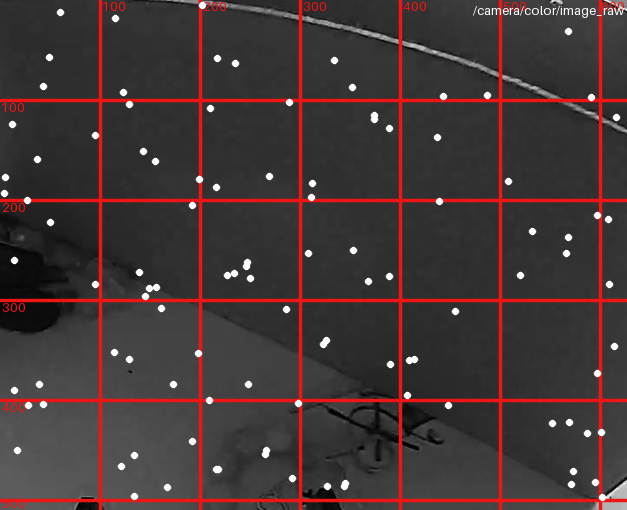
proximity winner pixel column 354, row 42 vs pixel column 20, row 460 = pixel column 354, row 42
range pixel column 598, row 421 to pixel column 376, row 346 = 73 millimetres
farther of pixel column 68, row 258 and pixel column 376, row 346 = pixel column 68, row 258
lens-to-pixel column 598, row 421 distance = 136 millimetres
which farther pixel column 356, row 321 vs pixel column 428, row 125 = pixel column 356, row 321
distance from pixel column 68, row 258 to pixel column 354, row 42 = 146 millimetres
